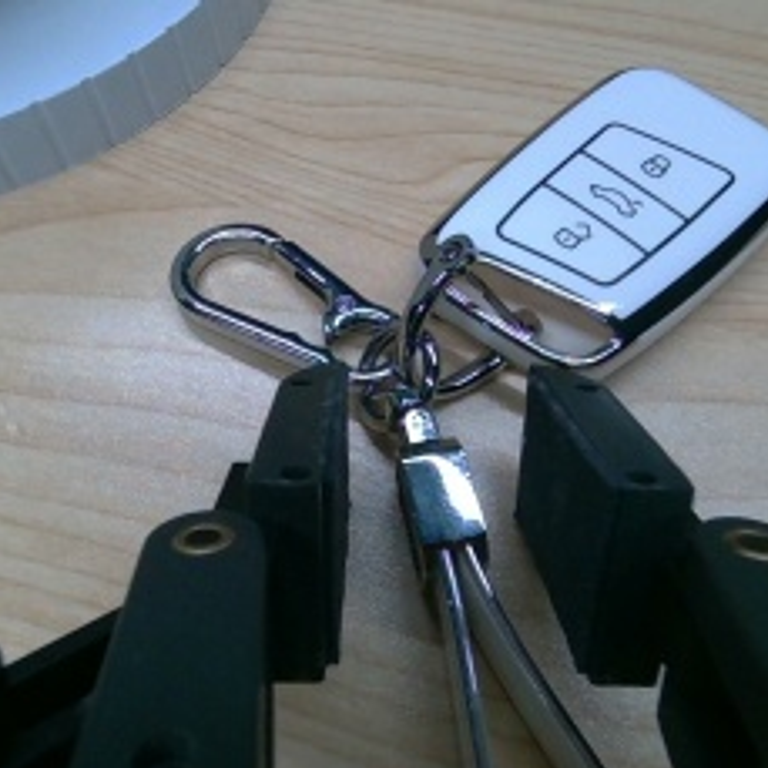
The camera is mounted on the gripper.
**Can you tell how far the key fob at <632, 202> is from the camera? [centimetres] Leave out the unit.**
12

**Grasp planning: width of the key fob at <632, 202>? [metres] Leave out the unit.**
0.04

